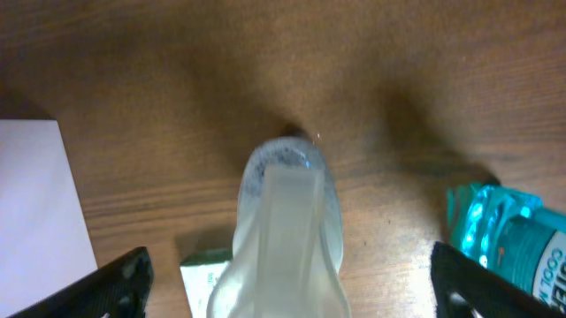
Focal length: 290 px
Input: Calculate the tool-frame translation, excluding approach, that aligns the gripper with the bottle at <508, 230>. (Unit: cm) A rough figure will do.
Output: 14 cm to the right, 4 cm down.
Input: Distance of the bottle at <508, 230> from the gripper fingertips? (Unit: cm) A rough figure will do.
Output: About 17 cm.
